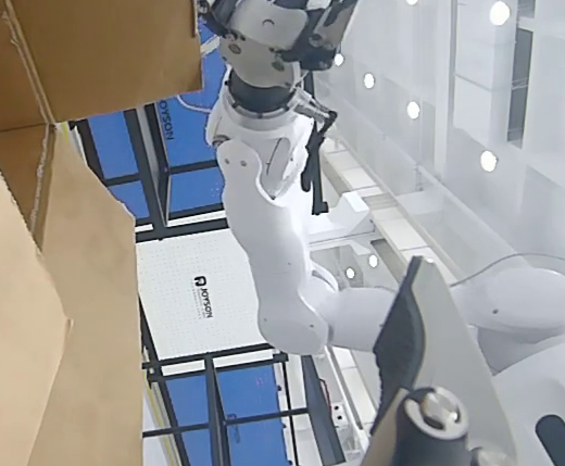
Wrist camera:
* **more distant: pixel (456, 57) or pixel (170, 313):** pixel (456, 57)
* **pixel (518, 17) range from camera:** 4.8 m
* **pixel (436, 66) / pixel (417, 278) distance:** 5.8 m
